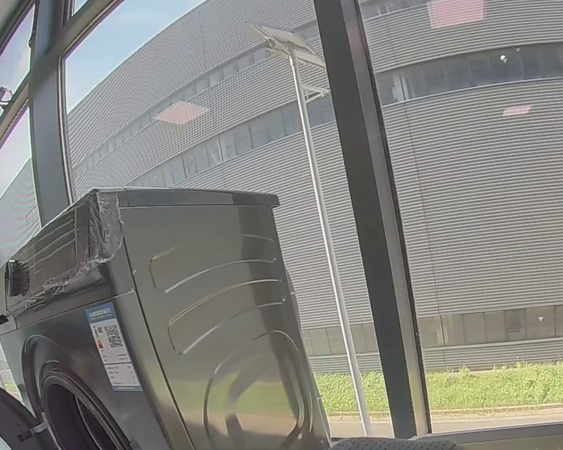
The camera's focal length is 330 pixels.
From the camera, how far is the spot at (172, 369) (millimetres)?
around 397 millimetres
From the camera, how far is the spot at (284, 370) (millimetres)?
around 596 millimetres
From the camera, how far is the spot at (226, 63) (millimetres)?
around 1090 millimetres
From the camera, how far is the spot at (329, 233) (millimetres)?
around 913 millimetres
